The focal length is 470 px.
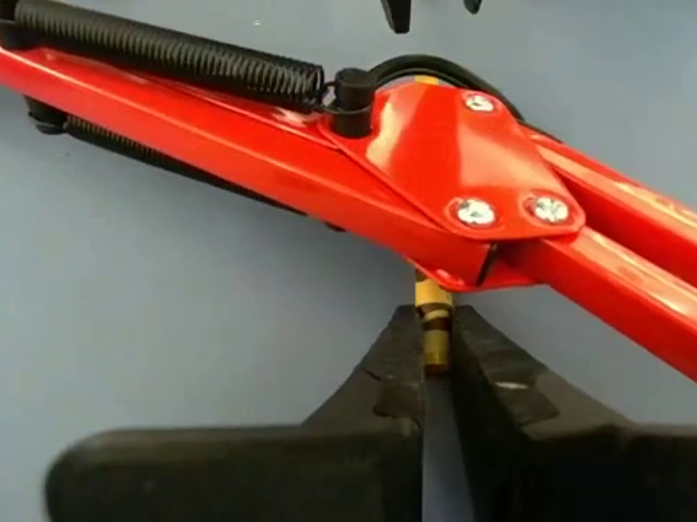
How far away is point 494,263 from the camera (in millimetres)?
81

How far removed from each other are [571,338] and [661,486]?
0.076 metres

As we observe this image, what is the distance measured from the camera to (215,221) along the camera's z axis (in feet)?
0.400

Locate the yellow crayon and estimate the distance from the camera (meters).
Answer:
[433,312], 0.101 meters

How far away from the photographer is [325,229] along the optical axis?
119 millimetres

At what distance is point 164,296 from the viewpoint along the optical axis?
0.114 metres

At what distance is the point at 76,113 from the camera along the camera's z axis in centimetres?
10.5

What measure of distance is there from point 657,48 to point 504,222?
0.376 feet

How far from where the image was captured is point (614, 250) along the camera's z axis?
0.246 ft

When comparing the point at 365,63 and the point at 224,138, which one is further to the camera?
the point at 365,63

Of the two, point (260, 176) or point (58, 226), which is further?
point (58, 226)

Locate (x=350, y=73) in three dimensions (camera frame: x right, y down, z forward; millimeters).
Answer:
(1, -36, 89)

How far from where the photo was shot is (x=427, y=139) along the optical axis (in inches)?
3.54

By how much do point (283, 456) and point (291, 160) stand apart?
0.203 ft

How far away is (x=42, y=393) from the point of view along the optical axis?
0.348ft

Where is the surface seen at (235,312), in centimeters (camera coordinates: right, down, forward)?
(-2.6, 1.2, 11.1)

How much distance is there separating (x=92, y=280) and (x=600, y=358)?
0.120 meters
